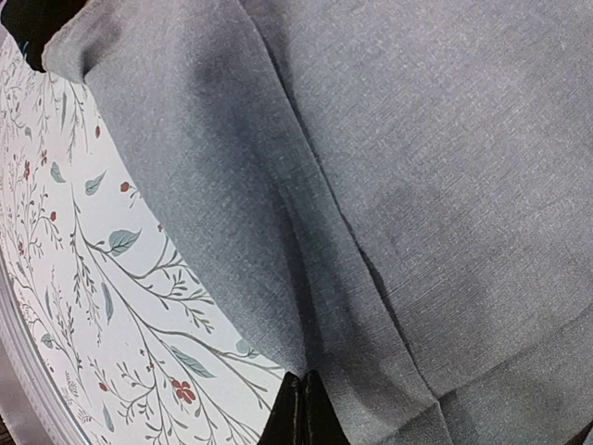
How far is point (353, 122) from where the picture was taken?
0.318ft

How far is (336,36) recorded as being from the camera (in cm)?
9.5

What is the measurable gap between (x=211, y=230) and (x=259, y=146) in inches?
1.36

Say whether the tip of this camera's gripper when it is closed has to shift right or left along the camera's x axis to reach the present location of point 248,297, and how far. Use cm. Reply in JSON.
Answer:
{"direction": "left", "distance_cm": 1.9}

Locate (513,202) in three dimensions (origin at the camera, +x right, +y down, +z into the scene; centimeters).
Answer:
(6.6, -0.6, 8.1)

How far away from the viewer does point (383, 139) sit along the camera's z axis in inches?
3.69

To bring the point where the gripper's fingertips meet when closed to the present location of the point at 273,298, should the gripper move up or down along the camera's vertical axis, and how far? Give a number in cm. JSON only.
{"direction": "up", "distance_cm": 2.6}

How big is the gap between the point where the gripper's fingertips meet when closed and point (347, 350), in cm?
1.9

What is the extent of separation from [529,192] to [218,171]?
0.337ft

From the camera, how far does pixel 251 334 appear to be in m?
0.113

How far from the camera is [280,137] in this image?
105 millimetres

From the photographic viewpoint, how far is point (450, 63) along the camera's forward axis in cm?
8.4

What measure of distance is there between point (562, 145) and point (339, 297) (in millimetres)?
90

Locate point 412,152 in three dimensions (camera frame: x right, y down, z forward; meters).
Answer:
(0.035, -0.021, 0.091)

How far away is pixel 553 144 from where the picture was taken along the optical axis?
0.246ft

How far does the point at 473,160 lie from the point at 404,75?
3.5 centimetres

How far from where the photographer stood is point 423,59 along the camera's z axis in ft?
0.285

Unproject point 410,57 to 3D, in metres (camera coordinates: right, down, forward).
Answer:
(0.036, -0.053, 0.088)

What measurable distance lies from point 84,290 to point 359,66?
0.207 metres

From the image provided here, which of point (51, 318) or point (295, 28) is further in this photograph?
point (51, 318)

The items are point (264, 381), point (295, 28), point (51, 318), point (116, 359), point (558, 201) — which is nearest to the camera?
point (558, 201)

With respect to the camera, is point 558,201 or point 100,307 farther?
point 100,307

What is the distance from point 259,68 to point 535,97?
95mm

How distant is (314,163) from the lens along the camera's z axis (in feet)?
0.337

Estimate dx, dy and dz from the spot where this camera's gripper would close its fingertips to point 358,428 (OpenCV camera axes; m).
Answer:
(0.022, 0.028, 0.009)

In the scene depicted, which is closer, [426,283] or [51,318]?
[426,283]

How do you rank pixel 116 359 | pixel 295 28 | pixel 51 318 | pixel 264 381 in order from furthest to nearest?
pixel 51 318, pixel 116 359, pixel 264 381, pixel 295 28
